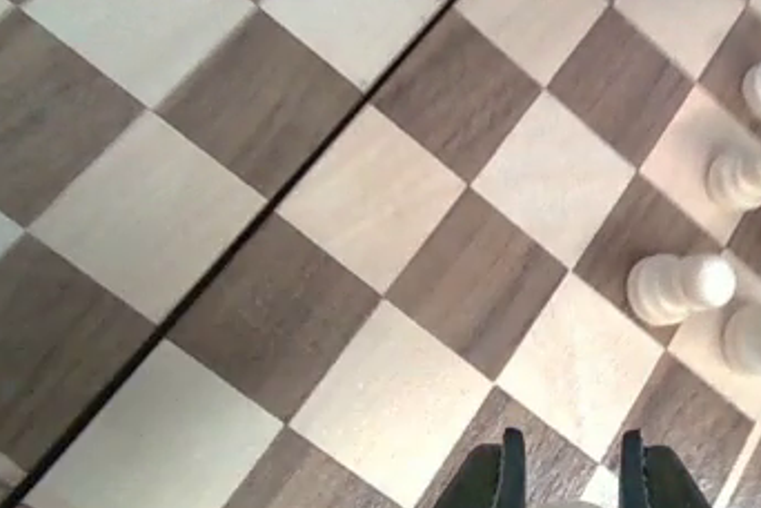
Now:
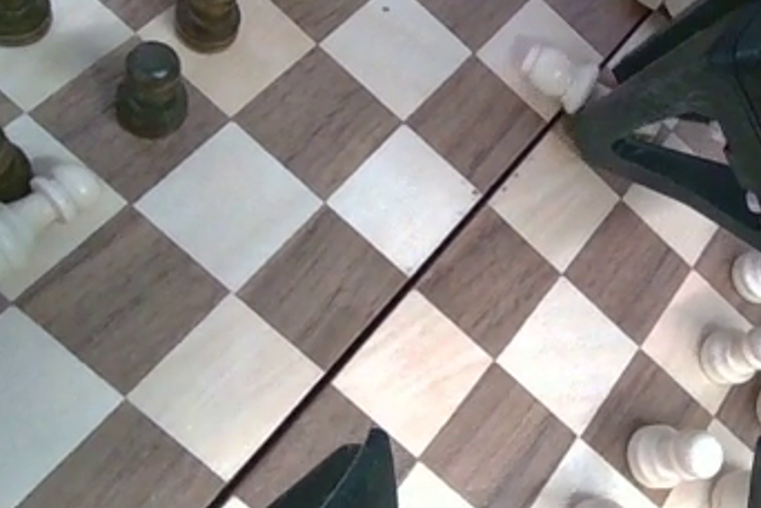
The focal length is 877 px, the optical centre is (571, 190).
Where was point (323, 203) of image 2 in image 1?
[255, 6]
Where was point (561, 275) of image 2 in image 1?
[544, 89]
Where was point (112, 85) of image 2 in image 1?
out of view
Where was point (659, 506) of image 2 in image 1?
[665, 345]
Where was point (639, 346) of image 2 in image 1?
[637, 169]
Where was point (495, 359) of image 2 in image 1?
[469, 184]
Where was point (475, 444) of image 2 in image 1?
[449, 279]
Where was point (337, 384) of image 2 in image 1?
[282, 213]
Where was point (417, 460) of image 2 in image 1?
[381, 297]
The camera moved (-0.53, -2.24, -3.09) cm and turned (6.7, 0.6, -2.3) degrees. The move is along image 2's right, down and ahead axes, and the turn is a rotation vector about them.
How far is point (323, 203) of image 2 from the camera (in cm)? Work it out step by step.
Match in image 1: (255, 6)
Lens distortion: small
With the camera's turn undone = (255, 6) rotated by (-6.7, -0.6, 2.3) degrees = (256, 98)
Shift in y = 98 - 203 = -105 px
Pixels from centre = 98 - 190 = -92 px
Depth = (focal length × move down - pixels from centre × move ahead) / shift = (877 × (-2.24) - (-92) × (-3.09)) / (-105) = (-1964.48 - 284.28) / (-105) = -2248.76 / (-105) = 21.4 cm
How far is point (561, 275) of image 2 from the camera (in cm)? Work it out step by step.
Match in image 1: (544, 89)
Lens distortion: small
With the camera's turn undone = (544, 89) rotated by (-6.7, -0.6, 2.3) degrees = (537, 191)
Shift in y = 191 - 275 = -84 px
Pixels from centre = 191 - 190 = 1 px
Depth = (focal length × move down - pixels from centre × move ahead) / shift = (877 × (-2.24) - 1 × (-3.09)) / (-84) = (-1964.48 - (-3.09)) / (-84) = -1961.39 / (-84) = 23.3 cm
